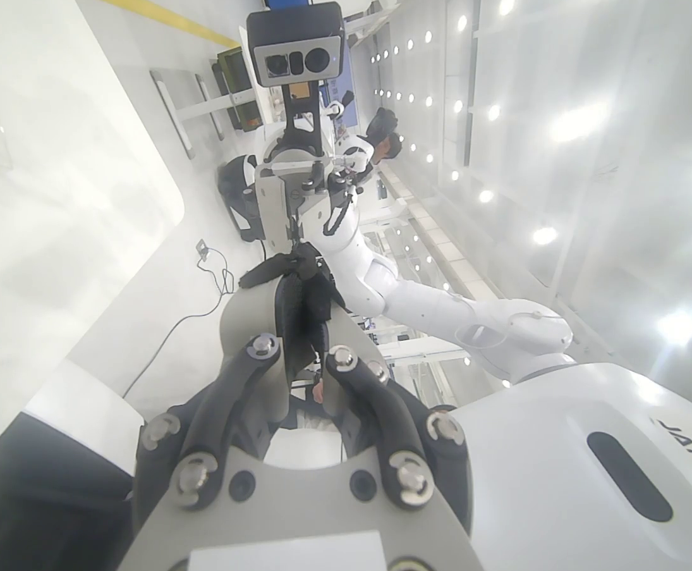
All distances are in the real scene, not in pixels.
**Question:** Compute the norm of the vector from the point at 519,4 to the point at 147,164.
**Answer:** They're about 5.88 metres apart.

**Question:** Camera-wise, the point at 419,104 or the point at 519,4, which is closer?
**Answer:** The point at 519,4 is nearer.

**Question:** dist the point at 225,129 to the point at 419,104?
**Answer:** Around 5.36 metres, point to point.

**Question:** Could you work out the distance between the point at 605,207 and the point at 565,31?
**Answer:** About 2.18 metres.

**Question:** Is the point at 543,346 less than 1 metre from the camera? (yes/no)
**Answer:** yes

